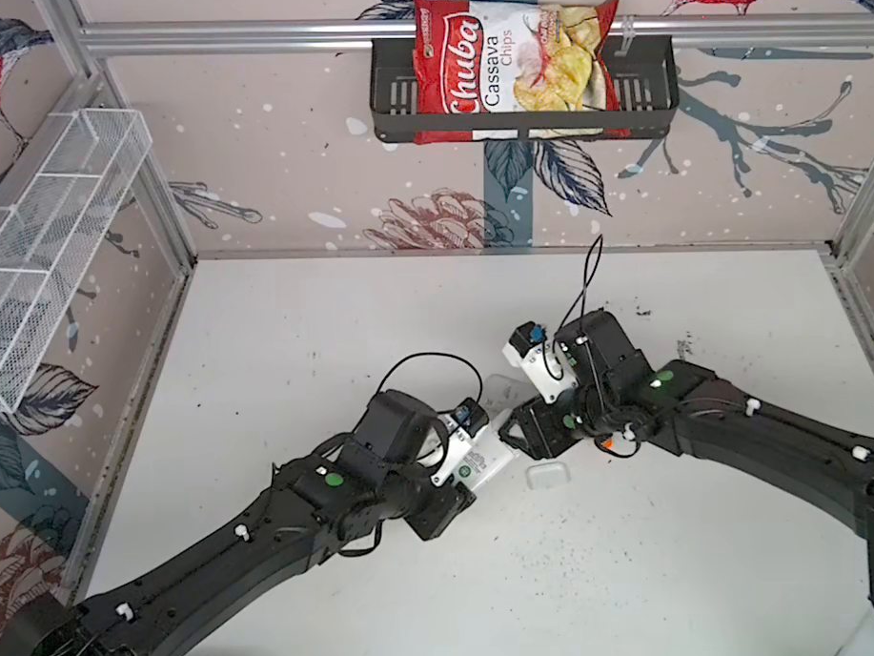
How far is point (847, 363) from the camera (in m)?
1.088
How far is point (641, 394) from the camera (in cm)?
64.7
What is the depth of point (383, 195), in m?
1.187
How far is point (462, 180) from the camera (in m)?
1.178
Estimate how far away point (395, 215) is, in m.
1.231
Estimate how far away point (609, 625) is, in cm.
83.6
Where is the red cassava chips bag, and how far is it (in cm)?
(474, 57), 88.5 cm
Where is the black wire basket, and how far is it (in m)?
(648, 84), 0.960 m
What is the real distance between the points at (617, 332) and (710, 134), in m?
0.561
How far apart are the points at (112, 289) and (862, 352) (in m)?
1.185
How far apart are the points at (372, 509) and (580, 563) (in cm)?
37.7
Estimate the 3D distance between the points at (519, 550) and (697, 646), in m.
0.236
